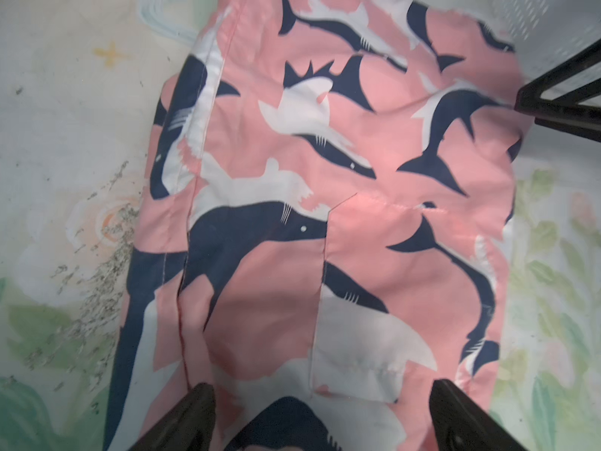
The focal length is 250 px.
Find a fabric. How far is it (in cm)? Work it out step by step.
Pixel: (320, 270)
Edges: (141, 209), (508, 257)
Size in pixels = √((508 - 141)² + (257 - 209)²) = 370 px
Physical size ≈ 24.1 cm
Distance = focal length · physical size / size in pixels = 250 · 24.1 / 370 = 16.3 cm
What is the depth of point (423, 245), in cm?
17.5
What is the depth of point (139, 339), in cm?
11.2
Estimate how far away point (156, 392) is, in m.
0.108
